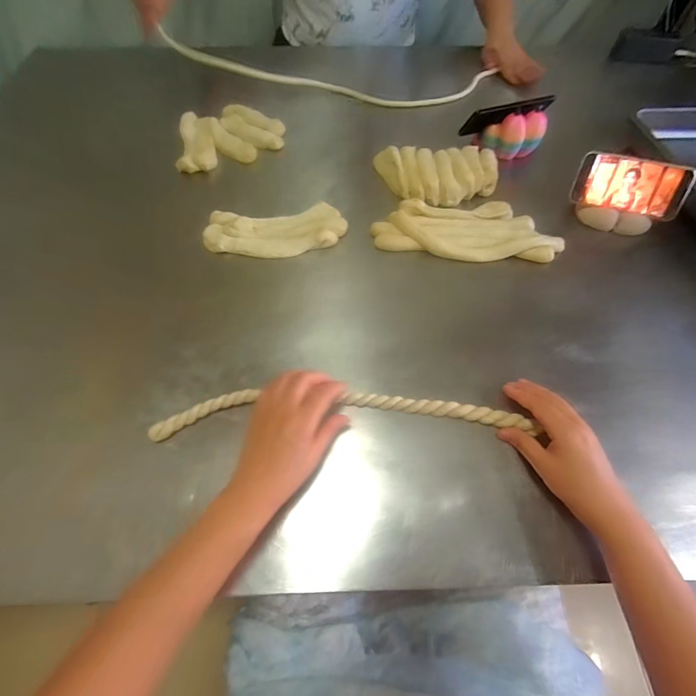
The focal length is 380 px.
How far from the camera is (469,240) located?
563 millimetres

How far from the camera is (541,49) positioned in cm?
139.6

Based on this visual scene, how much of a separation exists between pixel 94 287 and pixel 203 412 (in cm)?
84.3

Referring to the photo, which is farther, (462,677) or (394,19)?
(394,19)

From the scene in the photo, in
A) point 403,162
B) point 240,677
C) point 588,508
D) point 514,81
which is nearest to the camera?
point 588,508

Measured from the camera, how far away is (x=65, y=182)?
0.954 m

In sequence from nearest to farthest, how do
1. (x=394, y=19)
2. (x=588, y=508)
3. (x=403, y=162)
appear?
1. (x=588, y=508)
2. (x=403, y=162)
3. (x=394, y=19)

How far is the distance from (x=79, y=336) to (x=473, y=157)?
3.323ft

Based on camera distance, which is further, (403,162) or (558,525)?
(403,162)

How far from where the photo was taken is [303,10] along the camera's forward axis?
1007 mm

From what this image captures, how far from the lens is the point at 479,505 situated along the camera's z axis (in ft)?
1.237

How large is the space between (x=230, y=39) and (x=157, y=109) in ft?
1.196

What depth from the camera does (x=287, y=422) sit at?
1.149 feet

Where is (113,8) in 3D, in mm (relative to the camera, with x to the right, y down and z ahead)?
(-779, -1130, 1258)

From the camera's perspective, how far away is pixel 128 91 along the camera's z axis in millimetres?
1093

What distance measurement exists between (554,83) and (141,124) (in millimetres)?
1510

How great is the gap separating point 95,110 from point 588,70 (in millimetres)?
1711

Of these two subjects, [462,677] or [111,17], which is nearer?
[462,677]

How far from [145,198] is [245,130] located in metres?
0.632

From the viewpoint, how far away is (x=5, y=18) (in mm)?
1181

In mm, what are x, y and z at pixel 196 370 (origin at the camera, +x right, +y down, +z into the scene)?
(-179, 26, 447)

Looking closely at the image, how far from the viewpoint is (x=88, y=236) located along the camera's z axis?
1017mm

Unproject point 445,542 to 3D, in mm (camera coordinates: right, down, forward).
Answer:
(96, 190, 369)
